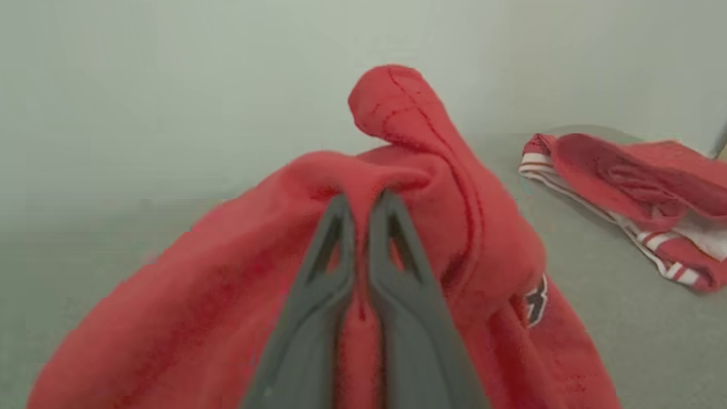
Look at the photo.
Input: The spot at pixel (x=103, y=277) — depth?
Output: 25.6 centimetres
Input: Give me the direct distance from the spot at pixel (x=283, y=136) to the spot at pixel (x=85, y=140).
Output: 18.3 centimetres
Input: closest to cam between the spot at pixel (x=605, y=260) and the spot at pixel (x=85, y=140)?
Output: the spot at pixel (x=605, y=260)
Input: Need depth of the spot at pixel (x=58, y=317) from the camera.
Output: 22.9 centimetres
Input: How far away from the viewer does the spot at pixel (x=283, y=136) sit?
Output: 51.2 centimetres
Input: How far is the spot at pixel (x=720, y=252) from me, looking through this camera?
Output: 34.8 centimetres
